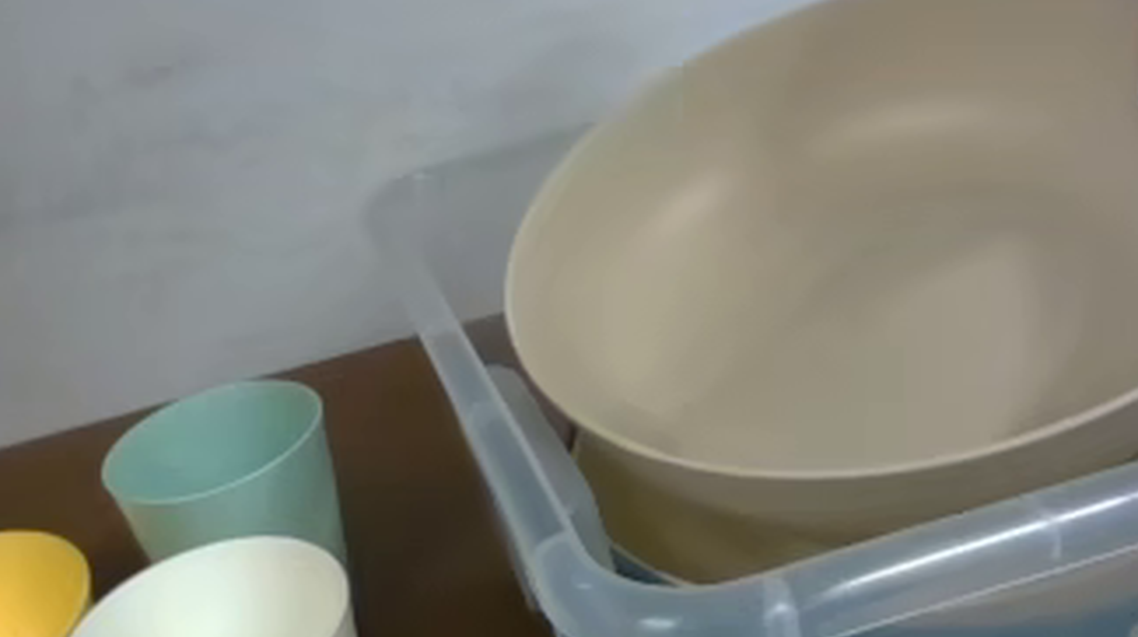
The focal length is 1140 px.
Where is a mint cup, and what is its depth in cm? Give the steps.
Location: (211, 453)
Edges: (103, 472), (330, 472)
Size in the image = 330 − 103 = 227 px
Actual size ≈ 7.7 cm
Distance from the camera = focal length × actual size / size in the image = 1140 × 7.7 / 227 = 38.7 cm
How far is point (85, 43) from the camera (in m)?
0.539
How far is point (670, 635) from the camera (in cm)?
17.3
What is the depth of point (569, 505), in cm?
20.7
